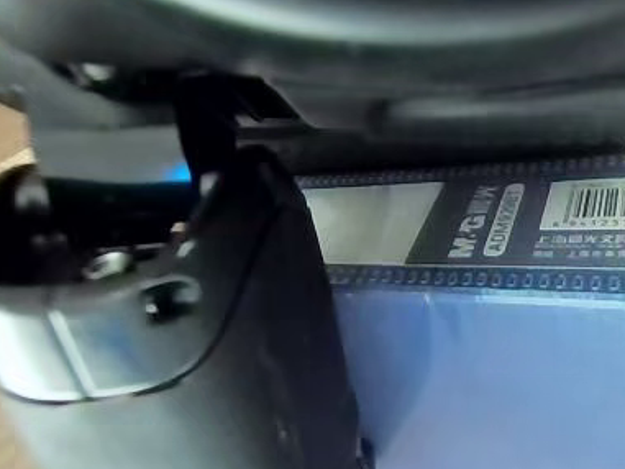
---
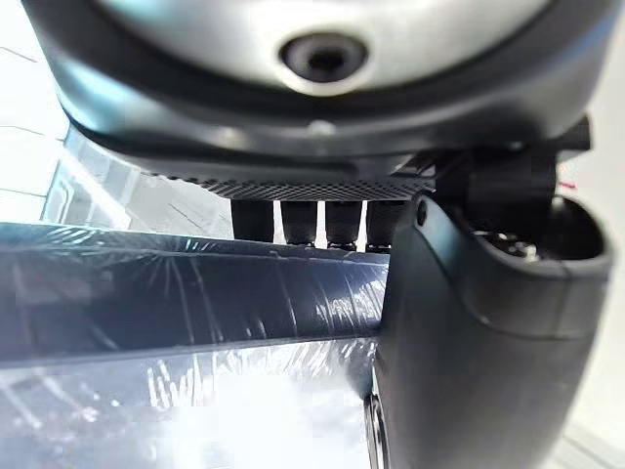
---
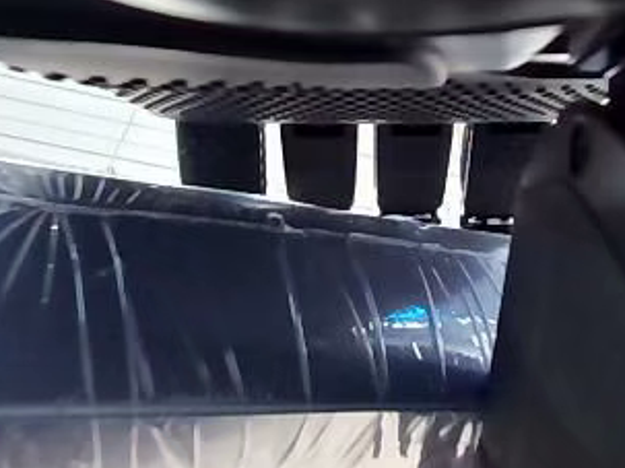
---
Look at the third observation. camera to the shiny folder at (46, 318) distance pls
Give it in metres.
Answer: 0.07 metres.
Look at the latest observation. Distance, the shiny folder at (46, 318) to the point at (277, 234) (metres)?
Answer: 0.03 metres.
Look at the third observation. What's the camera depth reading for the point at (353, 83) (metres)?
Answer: 0.06 metres.
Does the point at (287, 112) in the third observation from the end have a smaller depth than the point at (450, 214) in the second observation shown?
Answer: No.
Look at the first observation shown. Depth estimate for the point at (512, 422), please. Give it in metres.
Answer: 0.08 metres.
